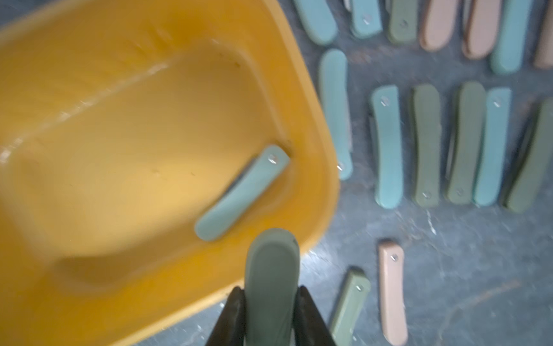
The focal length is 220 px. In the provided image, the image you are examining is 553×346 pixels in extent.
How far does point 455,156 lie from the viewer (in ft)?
0.65

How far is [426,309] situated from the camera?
228 millimetres

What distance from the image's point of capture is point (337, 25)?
0.17 meters

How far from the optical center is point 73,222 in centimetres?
16.8

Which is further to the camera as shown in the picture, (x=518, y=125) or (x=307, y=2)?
(x=518, y=125)

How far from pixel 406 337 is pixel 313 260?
13.5 cm

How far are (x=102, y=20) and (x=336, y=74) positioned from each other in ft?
0.51

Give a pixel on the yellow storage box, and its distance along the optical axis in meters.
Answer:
(62, 62), 0.131 meters

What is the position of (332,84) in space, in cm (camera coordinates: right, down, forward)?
(4.4, -6.5, 17.2)

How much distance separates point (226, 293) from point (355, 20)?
0.20 m

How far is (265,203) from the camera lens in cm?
18.6

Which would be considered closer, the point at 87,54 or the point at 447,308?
the point at 87,54

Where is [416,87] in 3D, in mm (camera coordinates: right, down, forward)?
(117, -67, 186)

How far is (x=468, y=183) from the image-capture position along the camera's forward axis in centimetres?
20.1

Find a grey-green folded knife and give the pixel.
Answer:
(272,271)

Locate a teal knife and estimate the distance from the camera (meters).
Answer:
(241, 194), 0.182 meters

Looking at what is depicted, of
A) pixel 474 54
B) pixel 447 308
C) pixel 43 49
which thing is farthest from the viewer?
pixel 447 308

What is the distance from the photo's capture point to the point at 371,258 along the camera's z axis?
0.695 ft

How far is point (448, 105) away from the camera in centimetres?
19.4

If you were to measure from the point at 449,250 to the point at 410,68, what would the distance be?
168 millimetres
